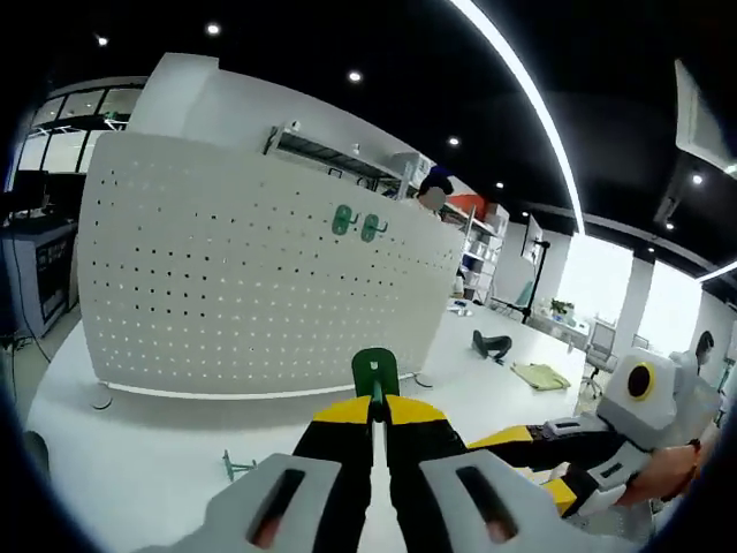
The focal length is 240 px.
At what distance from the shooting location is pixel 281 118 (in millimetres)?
2124

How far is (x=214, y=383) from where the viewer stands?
0.300 metres

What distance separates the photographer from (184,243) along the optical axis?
0.231 meters

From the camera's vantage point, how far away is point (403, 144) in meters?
3.195

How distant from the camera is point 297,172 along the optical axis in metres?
0.288

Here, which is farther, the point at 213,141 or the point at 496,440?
the point at 213,141

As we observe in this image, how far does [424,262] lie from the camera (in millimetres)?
479

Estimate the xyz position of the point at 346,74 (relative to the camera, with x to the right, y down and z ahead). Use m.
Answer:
(-0.318, -2.372, 2.015)

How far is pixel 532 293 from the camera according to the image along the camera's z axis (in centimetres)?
181.9

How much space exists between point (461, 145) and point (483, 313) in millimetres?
2886

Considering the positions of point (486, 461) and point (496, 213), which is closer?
point (486, 461)

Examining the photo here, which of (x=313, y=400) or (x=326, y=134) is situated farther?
(x=326, y=134)

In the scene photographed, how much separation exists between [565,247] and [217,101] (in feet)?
21.410

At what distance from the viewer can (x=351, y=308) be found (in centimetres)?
41.0

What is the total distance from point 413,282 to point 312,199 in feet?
0.848

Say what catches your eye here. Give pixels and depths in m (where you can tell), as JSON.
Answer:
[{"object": "white tabletop", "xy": [150, 449]}, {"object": "crumpled yellowish cloth", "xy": [541, 375], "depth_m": 0.717}]

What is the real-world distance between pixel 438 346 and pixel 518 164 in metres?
3.746

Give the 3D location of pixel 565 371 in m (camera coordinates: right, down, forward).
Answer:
(0.890, 0.414, 0.810)
